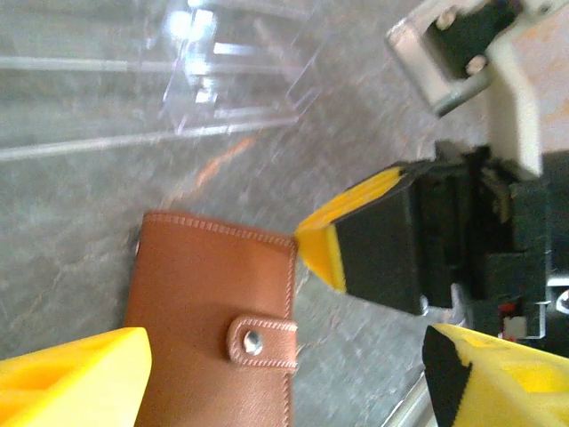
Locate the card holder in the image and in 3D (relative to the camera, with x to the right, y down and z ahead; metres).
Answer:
(213,329), at (-0.027, 0.047, 0.143)

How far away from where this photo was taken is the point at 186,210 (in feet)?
0.581

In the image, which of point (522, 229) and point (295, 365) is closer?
point (522, 229)

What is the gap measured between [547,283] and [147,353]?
0.128m

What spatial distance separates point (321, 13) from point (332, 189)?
19.0cm

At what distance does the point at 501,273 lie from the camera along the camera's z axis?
0.383 feet

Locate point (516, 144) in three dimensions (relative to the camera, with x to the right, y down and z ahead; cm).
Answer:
(8.8, -2.6, 12.9)

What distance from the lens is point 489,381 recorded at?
6.4 cm

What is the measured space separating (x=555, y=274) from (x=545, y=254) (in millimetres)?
32

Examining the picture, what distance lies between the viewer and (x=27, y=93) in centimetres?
15.0

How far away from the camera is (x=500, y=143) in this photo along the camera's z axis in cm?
13.6

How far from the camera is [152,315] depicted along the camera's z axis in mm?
137

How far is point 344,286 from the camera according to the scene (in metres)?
0.160

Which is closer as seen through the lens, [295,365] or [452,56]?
[452,56]

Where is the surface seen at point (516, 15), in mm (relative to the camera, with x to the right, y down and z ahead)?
(79, -66, 116)

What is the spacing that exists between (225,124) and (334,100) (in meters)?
0.121

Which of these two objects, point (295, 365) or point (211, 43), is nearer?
point (295, 365)

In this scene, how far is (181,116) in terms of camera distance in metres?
0.195
